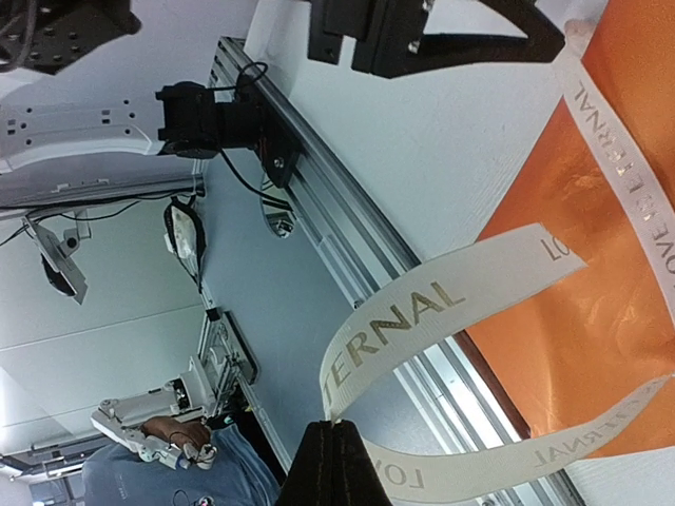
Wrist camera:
What's the z-distance of the spot at <567, 433> from the camera? (Unit: metres) Round it. Leave out the unit.

0.14

How far back from the lens is the spot at <146, 228>? (Unit: metres) Round it. Leave out the unit.

1.37

Which one is more in the foreground, the spot at <348, 101> or the spot at <270, 94>?

spot at <348, 101>

How far is the spot at <567, 433> located from the spot at <348, 101>? (Unit: metres) Round it. Leave out the unit.

0.34

